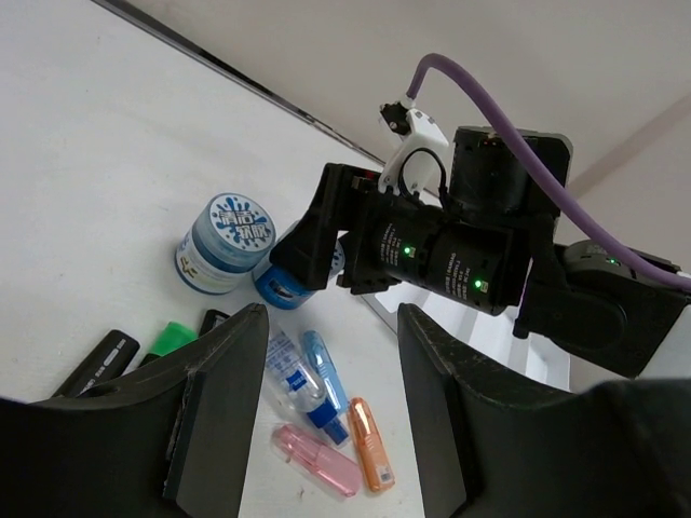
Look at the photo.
What's the distance to the point at [512, 326] from the camera position? Give it in m. A rough figure will do.
Its depth is about 0.73 m.
What's the distance to the point at [30, 67] from the camera position? Give it in m. A rough figure will do.
Its depth is about 0.39 m.
What's the distance to the point at [434, 281] from the camera position? Give it in m. A rough figure will do.
Its depth is about 0.29 m.
What's the distance to the point at [316, 219] from the camera position? Give it in m. A rough figure will do.
Its depth is about 0.34 m.
